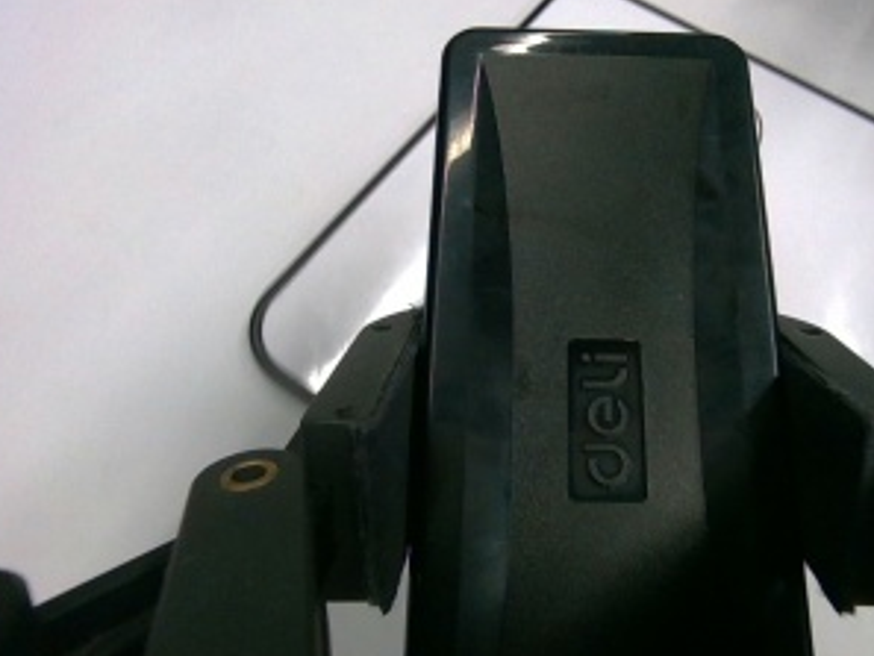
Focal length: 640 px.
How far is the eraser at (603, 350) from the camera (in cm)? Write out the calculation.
Actual size ≈ 4.4 cm
Edges: (428, 350), (775, 350)
Apparent size = 775 − 428 = 347 px
Depth = focal length × actual size / apparent size = 640 × 4.4 / 347 = 8.1 cm
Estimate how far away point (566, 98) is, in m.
0.090
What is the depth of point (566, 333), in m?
0.080
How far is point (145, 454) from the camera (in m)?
0.166
